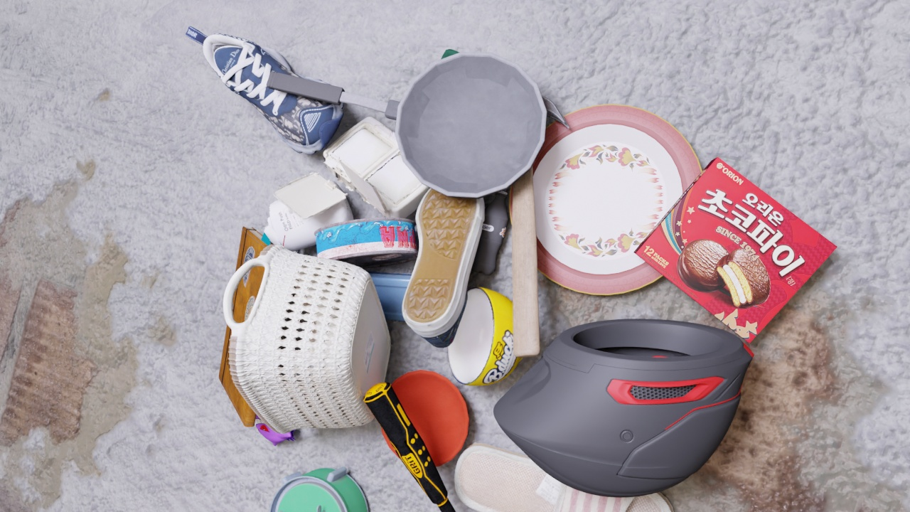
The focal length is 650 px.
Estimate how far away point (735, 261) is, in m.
0.695
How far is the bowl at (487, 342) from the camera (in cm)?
79.0
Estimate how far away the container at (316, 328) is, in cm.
78.9
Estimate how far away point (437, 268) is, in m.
0.754
